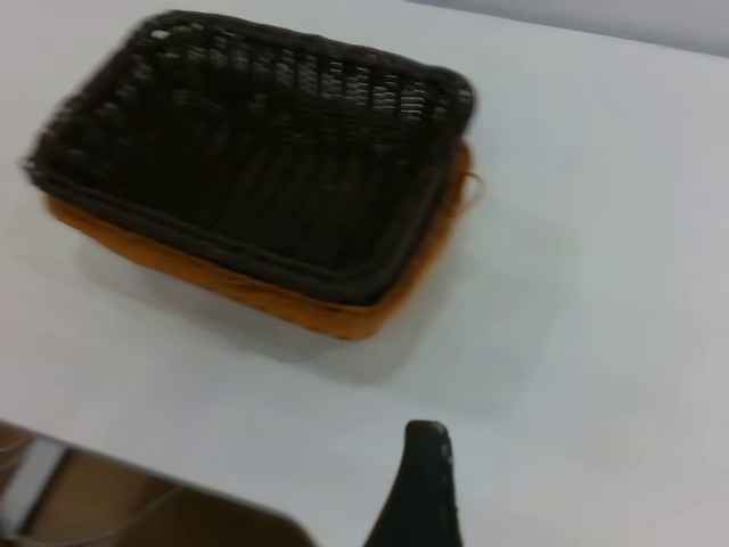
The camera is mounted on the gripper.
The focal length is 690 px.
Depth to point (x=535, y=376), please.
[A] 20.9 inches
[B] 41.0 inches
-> A
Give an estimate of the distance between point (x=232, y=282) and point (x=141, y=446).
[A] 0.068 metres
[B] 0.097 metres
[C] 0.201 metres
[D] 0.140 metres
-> D
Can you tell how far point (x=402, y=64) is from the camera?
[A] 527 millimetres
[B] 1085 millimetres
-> A
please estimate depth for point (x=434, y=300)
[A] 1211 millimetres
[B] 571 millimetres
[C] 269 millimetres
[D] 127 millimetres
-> B
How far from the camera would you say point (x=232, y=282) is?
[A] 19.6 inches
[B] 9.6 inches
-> A
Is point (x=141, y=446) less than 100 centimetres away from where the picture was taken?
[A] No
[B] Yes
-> B
